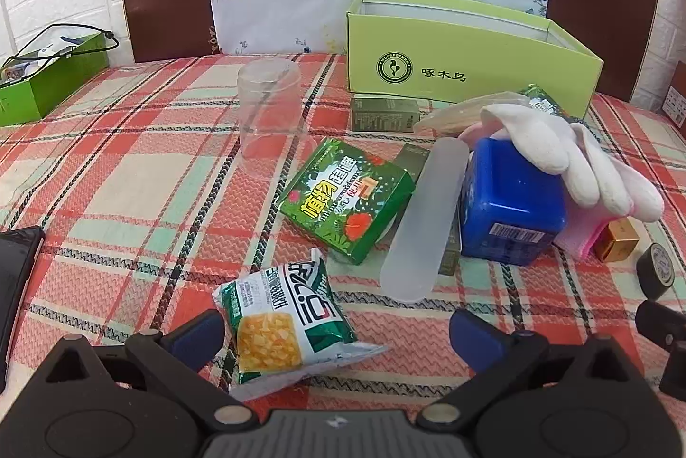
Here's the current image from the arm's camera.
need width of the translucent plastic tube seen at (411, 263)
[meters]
0.027 m
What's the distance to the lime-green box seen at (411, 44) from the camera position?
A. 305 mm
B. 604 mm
A
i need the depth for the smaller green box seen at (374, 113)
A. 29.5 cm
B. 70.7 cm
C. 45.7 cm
A
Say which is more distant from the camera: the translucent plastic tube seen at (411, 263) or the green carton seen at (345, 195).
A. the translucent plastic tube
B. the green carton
B
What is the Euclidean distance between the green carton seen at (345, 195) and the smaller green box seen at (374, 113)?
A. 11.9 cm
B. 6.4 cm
A
